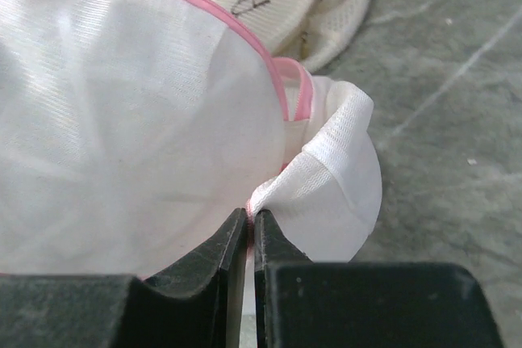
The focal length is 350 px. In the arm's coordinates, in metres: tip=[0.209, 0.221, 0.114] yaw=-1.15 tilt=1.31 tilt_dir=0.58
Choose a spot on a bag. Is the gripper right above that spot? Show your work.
Bag: pixel (130, 121)
Spot straight below the gripper: (336, 254)
Gap right in the picture ≈ -0.025 m
Gap up in the picture ≈ 0.029 m
Picture right, in the arm's axes = (cos(yaw), sin(yaw)) = (cos(-1.15), sin(-1.15)) = (0.408, -0.913)
Picture up, in the arm's axes = (-sin(yaw), cos(yaw)) = (0.913, 0.408)
Move = gap right × picture right + gap up × picture up = -0.025 × (0.408, -0.913) + 0.029 × (0.913, 0.408) = (0.016, 0.035) m
Target = tip + move = (0.209, 0.221) + (0.016, 0.035) = (0.225, 0.256) m
Length of the move = √(0.016² + 0.035²) = 0.038 m
Lined up (within 0.02 m)? 0.038 ≥ 0.02, so no
